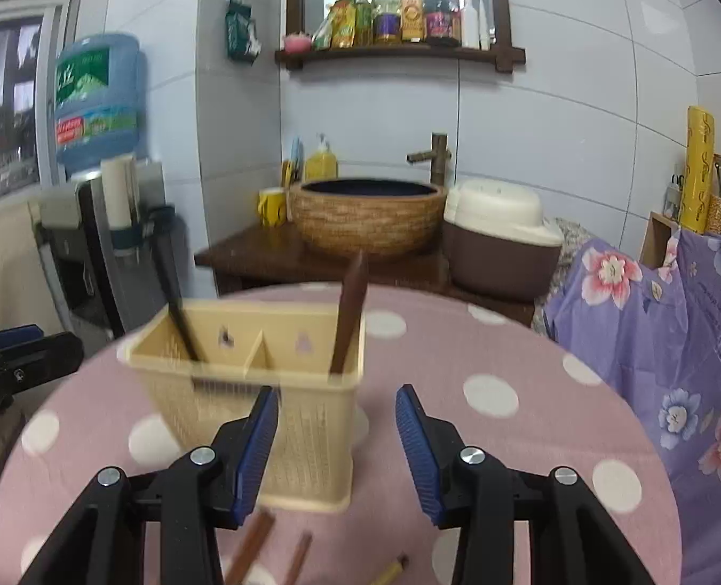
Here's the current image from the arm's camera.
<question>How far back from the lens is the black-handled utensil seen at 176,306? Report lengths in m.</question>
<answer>0.207 metres</answer>
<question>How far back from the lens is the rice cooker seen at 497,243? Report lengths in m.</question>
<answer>0.503 metres</answer>
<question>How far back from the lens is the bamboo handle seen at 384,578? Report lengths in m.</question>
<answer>0.168 metres</answer>
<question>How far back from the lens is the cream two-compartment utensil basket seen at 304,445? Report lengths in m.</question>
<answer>0.180 metres</answer>
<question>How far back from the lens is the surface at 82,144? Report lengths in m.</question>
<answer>0.539 metres</answer>
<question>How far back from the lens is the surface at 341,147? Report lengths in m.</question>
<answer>0.999 metres</answer>
